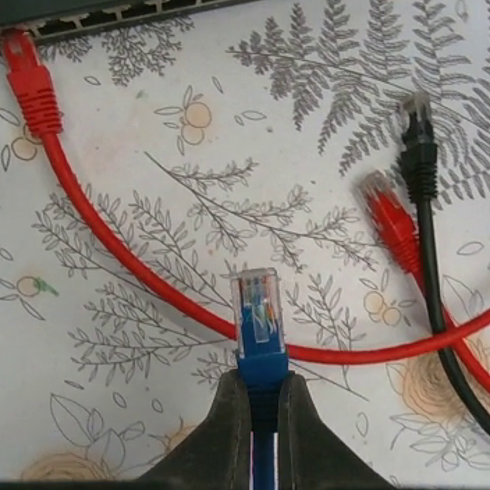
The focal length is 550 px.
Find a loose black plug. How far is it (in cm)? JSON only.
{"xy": [418, 128], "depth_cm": 21.5}
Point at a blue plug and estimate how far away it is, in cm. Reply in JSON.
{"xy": [256, 312], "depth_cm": 13.5}
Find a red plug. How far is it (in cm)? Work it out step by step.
Location: (22, 64)
Endpoints: (13, 90), (49, 75)
Size in the image = sqrt((49 - 13)^2 + (90 - 75)^2) = 39 px
Real size: about 1.3 cm
Depth = focal length * real size / size in the image = 550 * 1.3 / 39 = 18.3 cm
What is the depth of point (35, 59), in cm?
18.6
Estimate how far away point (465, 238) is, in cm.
23.9
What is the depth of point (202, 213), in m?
0.219
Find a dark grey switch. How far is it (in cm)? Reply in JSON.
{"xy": [106, 3], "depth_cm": 18.0}
